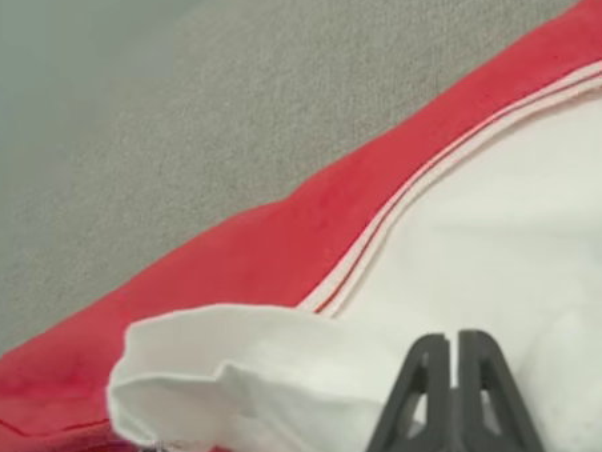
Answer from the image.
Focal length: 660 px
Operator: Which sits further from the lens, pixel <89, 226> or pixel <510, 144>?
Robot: Pixel <89, 226>.
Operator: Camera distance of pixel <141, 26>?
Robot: ~93.3 cm.
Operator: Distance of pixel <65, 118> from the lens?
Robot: ~51.6 cm.
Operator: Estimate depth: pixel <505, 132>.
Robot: ~15.6 cm.
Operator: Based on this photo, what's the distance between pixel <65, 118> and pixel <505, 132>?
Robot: ~42.2 cm.
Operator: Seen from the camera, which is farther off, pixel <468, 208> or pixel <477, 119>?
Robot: Pixel <477, 119>.
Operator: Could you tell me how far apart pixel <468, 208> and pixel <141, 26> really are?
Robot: ~85.9 cm.
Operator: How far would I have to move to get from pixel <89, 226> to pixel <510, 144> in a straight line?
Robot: ~26.3 cm.
